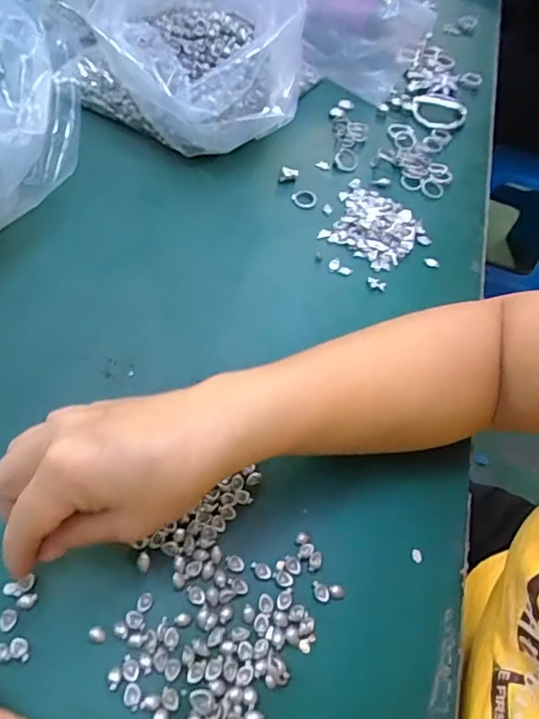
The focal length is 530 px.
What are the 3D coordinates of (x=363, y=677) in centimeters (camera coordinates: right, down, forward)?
(5.0, 16.9, 28.1)

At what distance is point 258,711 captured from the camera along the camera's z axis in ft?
0.861

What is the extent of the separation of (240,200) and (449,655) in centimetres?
36.9

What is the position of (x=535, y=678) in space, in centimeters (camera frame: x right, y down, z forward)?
(12.0, 14.4, 24.0)

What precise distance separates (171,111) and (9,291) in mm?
196

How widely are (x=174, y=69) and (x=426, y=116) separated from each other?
0.261 m

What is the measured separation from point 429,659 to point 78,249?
364 millimetres

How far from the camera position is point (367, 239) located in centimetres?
45.5

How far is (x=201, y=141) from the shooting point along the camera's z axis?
0.460 metres

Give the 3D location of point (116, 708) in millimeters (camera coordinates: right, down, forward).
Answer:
(-74, 168, 255)

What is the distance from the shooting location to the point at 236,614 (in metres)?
0.286

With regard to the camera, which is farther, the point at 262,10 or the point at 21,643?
the point at 262,10

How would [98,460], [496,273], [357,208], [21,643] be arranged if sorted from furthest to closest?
[496,273] → [357,208] → [21,643] → [98,460]

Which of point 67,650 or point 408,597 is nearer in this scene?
point 67,650

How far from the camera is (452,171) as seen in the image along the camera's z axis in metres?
0.511

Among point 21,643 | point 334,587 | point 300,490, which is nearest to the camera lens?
point 21,643

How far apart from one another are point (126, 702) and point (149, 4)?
55.6cm

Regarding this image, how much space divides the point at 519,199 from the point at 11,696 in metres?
1.392

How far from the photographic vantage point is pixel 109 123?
50.6 cm

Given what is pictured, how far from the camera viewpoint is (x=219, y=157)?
473 mm

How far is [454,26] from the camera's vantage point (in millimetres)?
633

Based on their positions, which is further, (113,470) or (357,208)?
(357,208)

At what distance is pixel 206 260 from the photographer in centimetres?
42.6
